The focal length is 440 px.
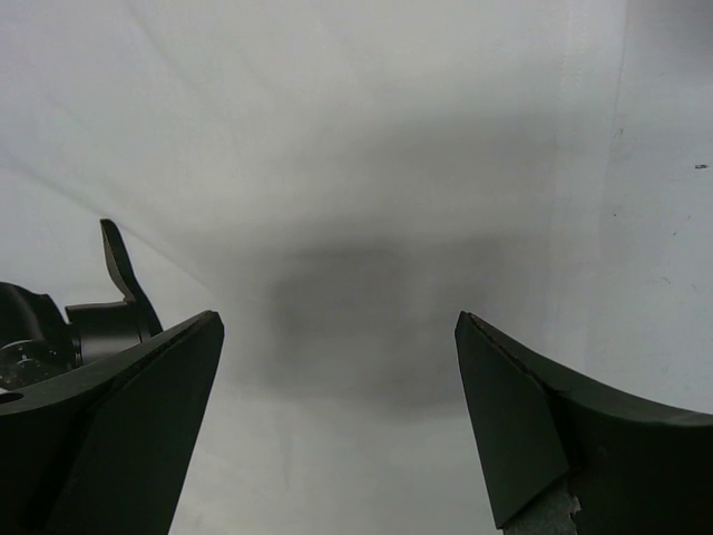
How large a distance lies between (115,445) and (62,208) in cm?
14.0

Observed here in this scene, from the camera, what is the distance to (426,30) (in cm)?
15.2

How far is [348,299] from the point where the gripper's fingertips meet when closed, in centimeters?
4.4

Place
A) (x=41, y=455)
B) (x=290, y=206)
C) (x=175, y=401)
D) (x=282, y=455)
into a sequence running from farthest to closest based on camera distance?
(x=282, y=455)
(x=290, y=206)
(x=175, y=401)
(x=41, y=455)

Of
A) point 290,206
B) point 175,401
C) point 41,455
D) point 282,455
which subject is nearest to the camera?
point 41,455

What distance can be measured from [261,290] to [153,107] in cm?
8.4

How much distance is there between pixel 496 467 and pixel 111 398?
0.293 ft

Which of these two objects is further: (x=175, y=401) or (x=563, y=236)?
(x=563, y=236)

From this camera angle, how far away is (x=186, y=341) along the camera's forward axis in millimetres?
119

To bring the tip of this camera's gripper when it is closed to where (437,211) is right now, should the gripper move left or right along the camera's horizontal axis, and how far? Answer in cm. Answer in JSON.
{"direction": "right", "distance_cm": 3.9}

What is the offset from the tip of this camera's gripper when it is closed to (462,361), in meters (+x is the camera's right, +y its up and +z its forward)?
(0.041, -0.012, -0.006)

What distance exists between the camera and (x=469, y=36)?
0.152 m

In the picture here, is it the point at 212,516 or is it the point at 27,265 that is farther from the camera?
the point at 212,516

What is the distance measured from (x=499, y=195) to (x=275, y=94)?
95mm

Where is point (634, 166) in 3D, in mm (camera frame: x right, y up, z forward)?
(106, 41, 166)

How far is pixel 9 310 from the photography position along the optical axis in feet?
0.654

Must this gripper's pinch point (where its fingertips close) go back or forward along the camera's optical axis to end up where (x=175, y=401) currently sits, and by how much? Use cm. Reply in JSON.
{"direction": "back", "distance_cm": 3.8}

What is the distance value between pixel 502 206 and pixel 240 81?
0.112 metres

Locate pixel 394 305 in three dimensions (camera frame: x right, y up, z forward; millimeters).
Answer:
(17, -14, 193)

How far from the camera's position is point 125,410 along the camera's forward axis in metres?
0.088

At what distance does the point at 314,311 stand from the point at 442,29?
0.122 meters

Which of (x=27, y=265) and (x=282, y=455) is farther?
(x=282, y=455)

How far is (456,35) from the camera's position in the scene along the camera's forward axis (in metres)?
0.152

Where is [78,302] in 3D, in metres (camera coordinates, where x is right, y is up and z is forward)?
(-0.129, -0.013, 0.201)

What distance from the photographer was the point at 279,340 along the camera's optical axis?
20.3cm

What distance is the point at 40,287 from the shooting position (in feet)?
0.651

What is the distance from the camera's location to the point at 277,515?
0.249 meters
